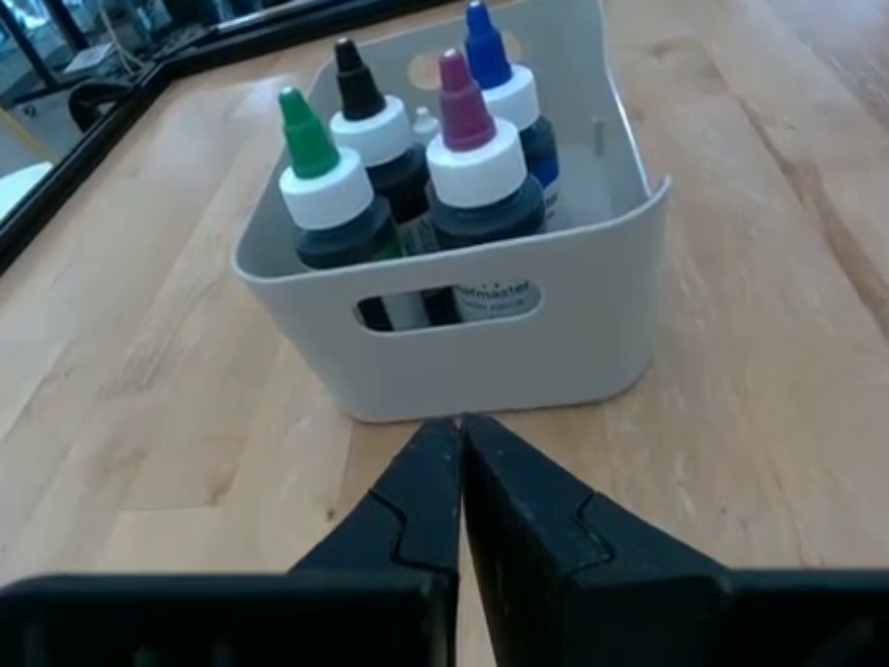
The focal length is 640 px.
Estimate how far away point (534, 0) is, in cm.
30.2
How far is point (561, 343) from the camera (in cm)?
20.3
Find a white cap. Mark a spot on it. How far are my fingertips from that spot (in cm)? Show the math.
Where the fingertips would meet: pixel (452, 433), depth ≈ 11.0 cm
White cap: pixel (331, 198), depth ≈ 19.4 cm
Ahead = object depth - fingertip depth = 19.4 - 11.0 = 8.4 cm
Right of the fingertips ≈ -2.9 cm
Down from the fingertips ≈ -5.7 cm
Total distance = √(ahead² + right² + down²) = √(8.4² + (-2.9)² + (-5.7)²) = 10.6 cm
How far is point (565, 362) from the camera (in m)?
0.209
